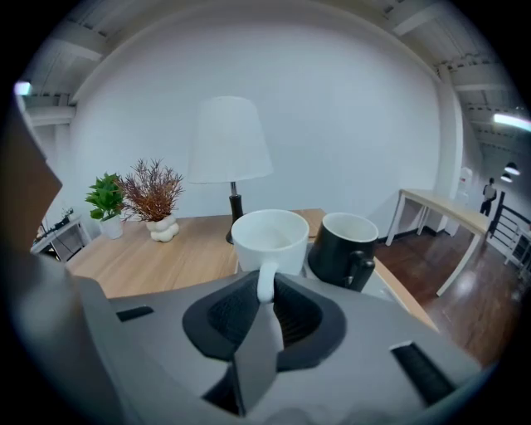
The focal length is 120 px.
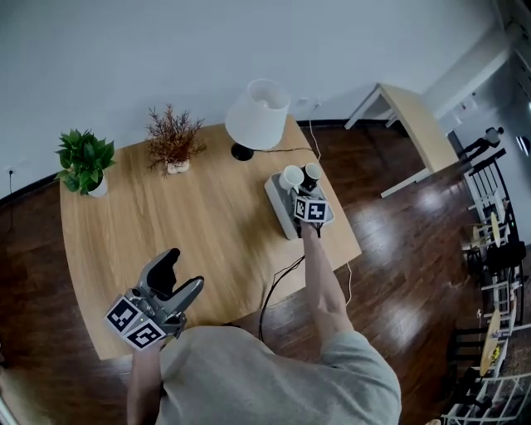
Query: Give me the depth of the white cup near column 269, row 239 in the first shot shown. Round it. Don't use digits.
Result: fifteen centimetres
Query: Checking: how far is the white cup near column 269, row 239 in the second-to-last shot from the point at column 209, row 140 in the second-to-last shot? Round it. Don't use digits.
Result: twenty-one centimetres
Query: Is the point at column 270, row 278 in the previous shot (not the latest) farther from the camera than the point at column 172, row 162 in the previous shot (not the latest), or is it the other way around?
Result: the point at column 172, row 162 in the previous shot (not the latest)
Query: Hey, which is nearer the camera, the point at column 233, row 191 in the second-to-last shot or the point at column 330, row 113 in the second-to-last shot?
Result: the point at column 233, row 191 in the second-to-last shot
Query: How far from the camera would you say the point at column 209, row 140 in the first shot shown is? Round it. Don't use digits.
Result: twenty centimetres
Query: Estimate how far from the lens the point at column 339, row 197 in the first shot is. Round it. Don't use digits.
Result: one hundred centimetres
